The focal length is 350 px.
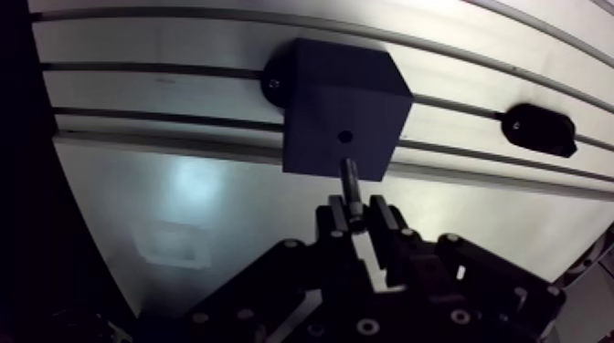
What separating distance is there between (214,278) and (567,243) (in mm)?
558

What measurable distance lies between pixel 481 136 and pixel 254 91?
0.222 m

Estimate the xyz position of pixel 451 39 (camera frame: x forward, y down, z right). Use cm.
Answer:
(24.3, -10.8, 12.5)

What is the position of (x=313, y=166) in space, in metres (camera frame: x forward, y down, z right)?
(0.243, -0.006, 0.014)

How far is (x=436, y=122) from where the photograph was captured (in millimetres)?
301

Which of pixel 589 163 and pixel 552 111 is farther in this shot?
pixel 589 163

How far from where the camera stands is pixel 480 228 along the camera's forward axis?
0.395 meters

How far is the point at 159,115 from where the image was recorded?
302 millimetres

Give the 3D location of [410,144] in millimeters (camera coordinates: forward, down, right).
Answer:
(325, -29, 113)

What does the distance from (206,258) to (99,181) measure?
169mm

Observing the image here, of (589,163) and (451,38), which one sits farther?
(589,163)

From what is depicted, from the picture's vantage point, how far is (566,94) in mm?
270

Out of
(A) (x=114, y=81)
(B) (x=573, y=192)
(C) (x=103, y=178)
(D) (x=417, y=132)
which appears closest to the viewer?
(A) (x=114, y=81)

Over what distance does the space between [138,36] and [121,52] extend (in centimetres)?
2.2

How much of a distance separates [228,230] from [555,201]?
1.367ft

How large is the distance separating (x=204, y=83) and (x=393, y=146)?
0.158 metres

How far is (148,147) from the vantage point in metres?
0.309

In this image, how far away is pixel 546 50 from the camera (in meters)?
0.240

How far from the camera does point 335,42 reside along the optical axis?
25.0 cm

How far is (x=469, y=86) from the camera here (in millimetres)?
272

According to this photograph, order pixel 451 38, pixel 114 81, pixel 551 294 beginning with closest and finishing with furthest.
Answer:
1. pixel 551 294
2. pixel 451 38
3. pixel 114 81

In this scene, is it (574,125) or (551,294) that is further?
(574,125)

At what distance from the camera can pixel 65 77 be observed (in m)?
0.262
